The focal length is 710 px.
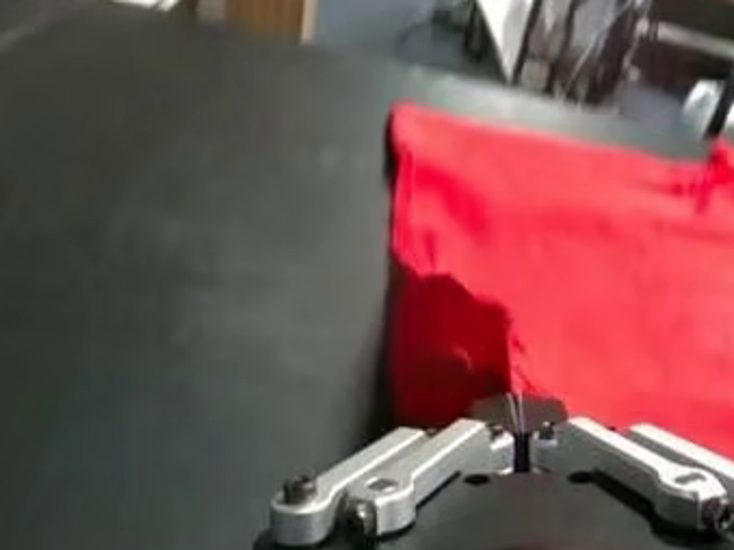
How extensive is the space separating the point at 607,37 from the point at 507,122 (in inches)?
69.70

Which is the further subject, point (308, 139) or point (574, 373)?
point (308, 139)

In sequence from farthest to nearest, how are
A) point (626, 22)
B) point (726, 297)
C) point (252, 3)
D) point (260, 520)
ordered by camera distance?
point (626, 22)
point (252, 3)
point (726, 297)
point (260, 520)

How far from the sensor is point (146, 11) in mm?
647

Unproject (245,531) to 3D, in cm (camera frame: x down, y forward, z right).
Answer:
(8.7, 25.6, -4.0)

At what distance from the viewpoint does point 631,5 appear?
2.040m

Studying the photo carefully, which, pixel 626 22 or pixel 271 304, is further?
pixel 626 22

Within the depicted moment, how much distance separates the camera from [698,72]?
144.01 inches

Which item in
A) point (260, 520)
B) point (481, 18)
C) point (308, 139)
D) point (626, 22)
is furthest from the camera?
point (481, 18)

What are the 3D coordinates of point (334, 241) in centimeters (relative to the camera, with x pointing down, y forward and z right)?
(-1.9, 41.1, -1.7)

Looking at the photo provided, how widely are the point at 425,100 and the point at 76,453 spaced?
430 mm

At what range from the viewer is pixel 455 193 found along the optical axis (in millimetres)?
467

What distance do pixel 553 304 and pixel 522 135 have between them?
234mm

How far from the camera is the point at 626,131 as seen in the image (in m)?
0.653

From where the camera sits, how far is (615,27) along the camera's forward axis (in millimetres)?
2108

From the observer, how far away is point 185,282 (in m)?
0.358

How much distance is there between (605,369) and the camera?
1.160 feet

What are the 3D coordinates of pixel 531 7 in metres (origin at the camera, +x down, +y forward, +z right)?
(-1.235, 3.160, 0.757)

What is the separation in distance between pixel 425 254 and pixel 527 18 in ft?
10.032

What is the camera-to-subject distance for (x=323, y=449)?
0.288 meters

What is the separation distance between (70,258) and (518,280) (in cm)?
23.0

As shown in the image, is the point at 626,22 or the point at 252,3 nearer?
the point at 252,3

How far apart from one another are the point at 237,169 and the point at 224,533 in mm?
256
